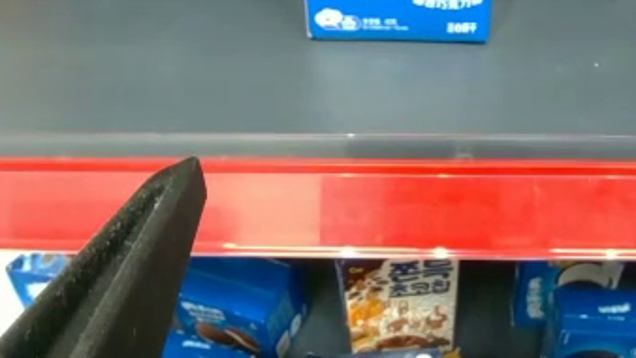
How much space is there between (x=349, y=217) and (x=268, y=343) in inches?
13.46

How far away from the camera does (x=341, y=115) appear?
0.247 meters

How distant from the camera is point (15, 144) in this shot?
253mm

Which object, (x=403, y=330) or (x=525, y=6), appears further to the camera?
(x=403, y=330)

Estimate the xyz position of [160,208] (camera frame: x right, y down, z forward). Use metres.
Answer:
(-0.027, 0.005, 0.111)

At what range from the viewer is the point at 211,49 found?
0.956 feet

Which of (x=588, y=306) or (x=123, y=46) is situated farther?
(x=588, y=306)

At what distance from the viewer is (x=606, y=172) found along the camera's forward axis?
0.714 ft

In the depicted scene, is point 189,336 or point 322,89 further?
point 189,336

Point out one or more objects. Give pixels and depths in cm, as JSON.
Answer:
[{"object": "red strip", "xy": [433, 208], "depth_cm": 23.3}]

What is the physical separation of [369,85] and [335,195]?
0.054m

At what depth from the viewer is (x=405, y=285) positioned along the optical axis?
20.42 inches

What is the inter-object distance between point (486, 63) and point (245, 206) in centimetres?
12.2

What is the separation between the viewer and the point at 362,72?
0.268 meters

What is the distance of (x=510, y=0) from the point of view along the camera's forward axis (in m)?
0.304

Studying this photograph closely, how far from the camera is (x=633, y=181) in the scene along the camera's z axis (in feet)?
0.710

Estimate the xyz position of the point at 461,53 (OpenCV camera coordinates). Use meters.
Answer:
(0.065, -0.056, 0.274)

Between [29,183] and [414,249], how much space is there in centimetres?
15.1
